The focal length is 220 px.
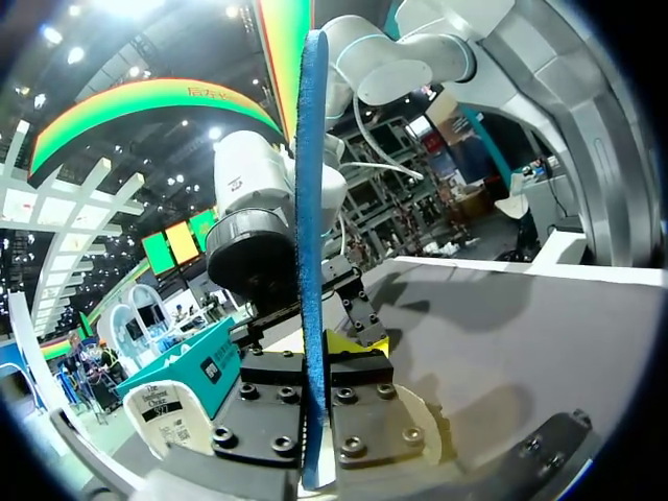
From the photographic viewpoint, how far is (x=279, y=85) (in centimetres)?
401.8

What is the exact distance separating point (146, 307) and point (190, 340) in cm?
603.0

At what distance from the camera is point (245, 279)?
165 millimetres

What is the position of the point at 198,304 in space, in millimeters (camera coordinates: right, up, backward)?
(-3788, -1617, -5660)

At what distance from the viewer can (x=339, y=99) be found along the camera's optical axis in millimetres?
401

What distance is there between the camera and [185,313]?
5163 millimetres

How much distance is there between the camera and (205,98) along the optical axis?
3.15 meters

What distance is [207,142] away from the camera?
4722mm

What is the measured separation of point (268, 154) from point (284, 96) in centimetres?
559.3

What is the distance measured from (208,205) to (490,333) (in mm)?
7699

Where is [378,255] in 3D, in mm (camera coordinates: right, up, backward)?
(583, -59, -2435)

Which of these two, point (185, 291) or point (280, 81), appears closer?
point (280, 81)

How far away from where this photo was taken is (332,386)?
7.2 cm

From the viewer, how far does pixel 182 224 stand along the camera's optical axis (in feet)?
19.68

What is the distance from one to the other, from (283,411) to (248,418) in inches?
0.47

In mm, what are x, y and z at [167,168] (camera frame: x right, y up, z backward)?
(-4338, 2223, -4597)

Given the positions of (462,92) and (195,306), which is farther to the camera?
(195,306)

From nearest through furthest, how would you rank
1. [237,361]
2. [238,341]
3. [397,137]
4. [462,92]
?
[238,341]
[462,92]
[237,361]
[397,137]

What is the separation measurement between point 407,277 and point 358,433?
1.959 feet

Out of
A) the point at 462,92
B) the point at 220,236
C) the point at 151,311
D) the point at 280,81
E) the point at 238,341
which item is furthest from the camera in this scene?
the point at 151,311

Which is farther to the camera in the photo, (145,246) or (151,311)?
(145,246)

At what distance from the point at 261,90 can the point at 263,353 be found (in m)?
6.13

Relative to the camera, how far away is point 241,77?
369.5cm
